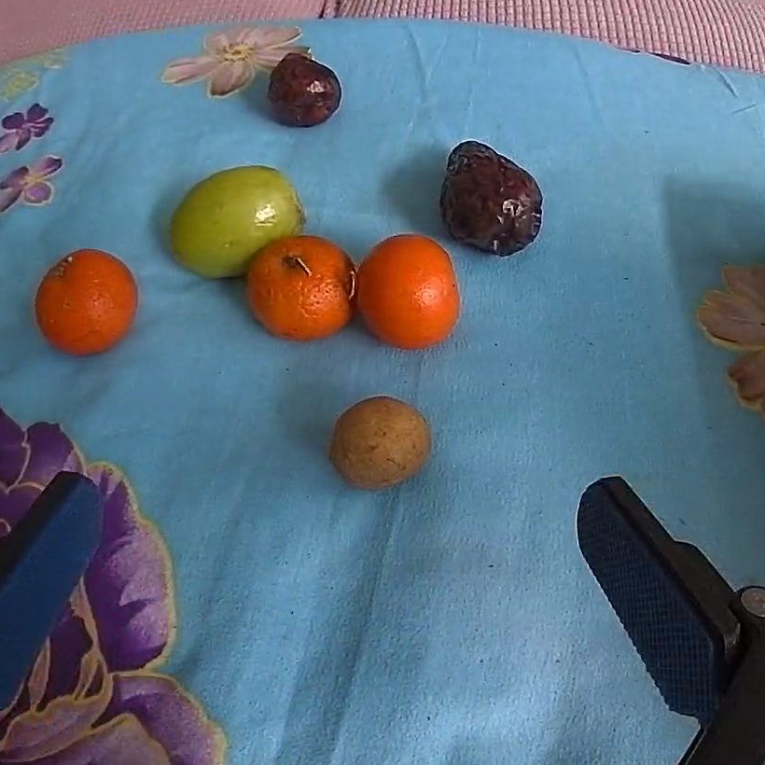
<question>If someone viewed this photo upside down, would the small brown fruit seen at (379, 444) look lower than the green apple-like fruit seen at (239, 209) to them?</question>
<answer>no</answer>
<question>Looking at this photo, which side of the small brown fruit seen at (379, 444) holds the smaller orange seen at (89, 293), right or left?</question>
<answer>left</answer>
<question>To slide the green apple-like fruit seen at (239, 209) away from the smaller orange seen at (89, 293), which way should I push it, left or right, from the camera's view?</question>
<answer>right</answer>
